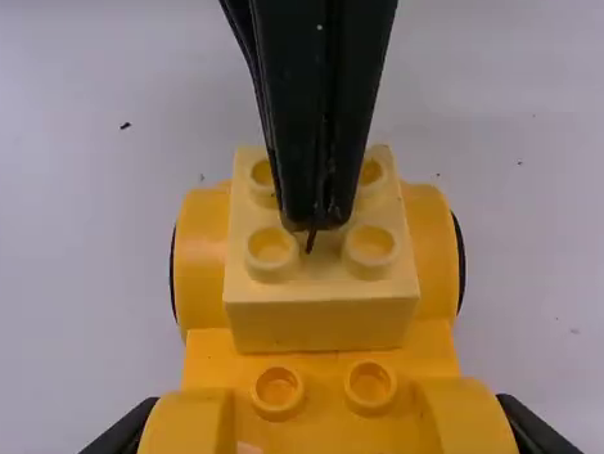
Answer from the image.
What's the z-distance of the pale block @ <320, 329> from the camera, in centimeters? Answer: 8.8
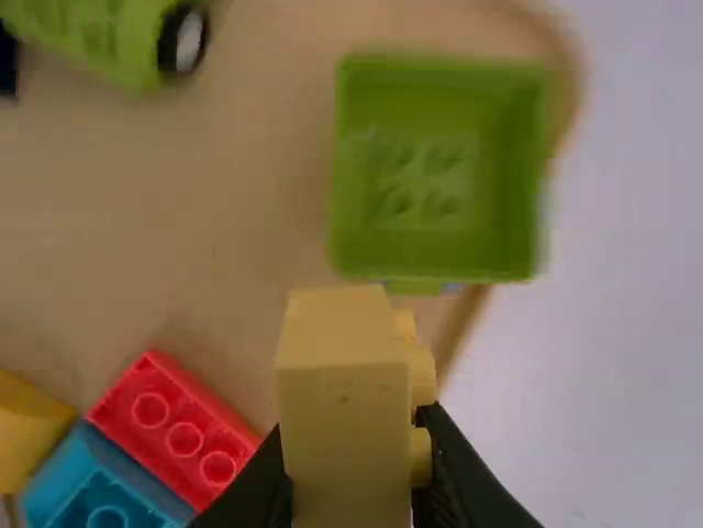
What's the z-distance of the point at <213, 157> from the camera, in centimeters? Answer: 16.6
